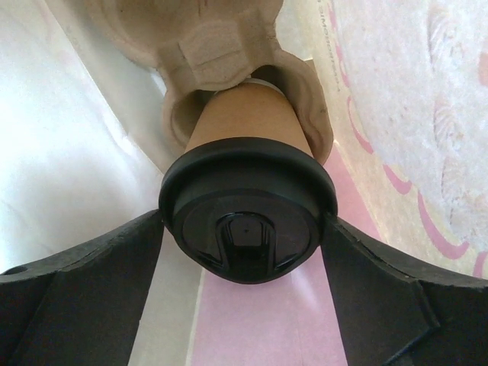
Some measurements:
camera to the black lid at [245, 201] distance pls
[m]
0.123 meters
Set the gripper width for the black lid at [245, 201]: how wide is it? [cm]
7.6 centimeters
